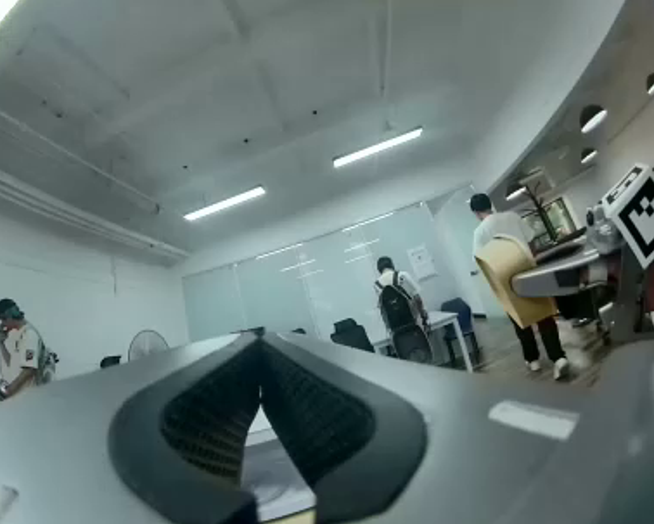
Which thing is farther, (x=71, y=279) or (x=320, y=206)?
(x=320, y=206)

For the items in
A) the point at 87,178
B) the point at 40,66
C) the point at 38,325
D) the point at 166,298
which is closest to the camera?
the point at 40,66

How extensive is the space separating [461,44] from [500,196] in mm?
3998

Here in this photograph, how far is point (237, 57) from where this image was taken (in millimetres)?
2132

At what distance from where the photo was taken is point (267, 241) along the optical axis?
4475mm

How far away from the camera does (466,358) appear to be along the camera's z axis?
2959 mm

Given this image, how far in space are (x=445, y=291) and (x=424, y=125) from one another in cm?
298.0

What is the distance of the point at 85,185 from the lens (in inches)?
98.61

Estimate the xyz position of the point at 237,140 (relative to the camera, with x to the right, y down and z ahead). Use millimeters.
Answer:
(-1270, -1775, 3388)

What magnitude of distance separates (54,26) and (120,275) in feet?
10.850

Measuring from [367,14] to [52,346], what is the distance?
5108 mm

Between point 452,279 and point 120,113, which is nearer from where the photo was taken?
point 120,113

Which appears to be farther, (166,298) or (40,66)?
(166,298)

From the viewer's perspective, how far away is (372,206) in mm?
4494

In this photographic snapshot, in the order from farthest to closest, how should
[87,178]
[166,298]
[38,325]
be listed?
[166,298]
[87,178]
[38,325]

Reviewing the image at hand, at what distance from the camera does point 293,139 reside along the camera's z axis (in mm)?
3517

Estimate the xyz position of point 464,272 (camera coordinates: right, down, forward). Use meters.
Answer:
(2.271, 0.218, 4.298)

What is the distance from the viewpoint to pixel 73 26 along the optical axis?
3.228 feet

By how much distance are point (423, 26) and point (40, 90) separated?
14.997 ft

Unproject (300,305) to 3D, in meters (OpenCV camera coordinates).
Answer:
(-0.422, 0.710, 4.284)

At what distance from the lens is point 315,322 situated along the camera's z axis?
4227 millimetres

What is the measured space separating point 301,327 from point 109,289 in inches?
116.37

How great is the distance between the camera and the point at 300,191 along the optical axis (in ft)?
15.030
